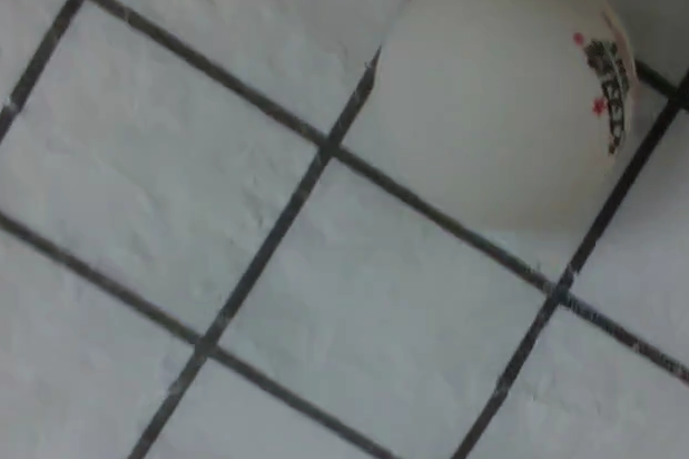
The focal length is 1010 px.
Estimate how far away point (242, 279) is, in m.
0.177
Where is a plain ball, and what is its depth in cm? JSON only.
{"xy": [507, 82], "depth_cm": 14.2}
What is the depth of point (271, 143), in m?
0.176
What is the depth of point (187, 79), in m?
0.174
